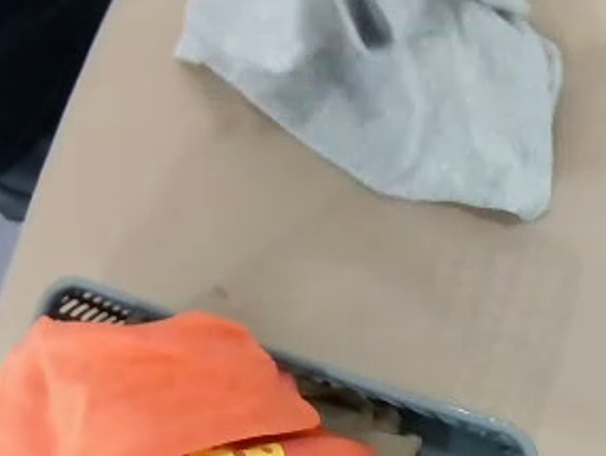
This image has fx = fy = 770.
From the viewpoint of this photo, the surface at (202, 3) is 58.2 cm away.
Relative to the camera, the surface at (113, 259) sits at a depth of 58.3 cm.
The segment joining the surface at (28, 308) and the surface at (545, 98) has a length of 42.6 cm.
